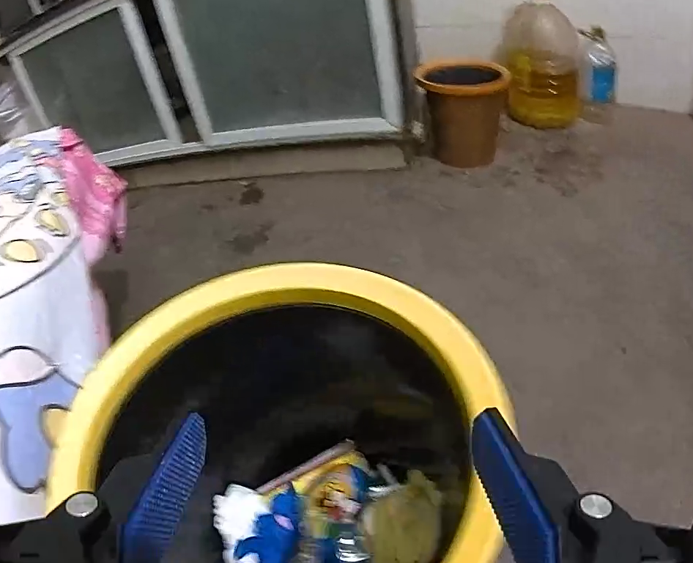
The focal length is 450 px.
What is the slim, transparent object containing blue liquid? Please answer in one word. Bottle
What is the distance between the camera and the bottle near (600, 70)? 1266 millimeters
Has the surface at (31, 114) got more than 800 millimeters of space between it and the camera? yes
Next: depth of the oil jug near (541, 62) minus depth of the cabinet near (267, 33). 208 millimeters
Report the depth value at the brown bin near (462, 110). 1130 millimeters
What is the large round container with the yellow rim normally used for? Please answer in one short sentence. It is normally used for holding rubbish.
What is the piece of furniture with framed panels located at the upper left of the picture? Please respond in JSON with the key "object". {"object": "cabinet"}
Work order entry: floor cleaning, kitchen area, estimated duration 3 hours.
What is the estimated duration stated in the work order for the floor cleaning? 3 hours
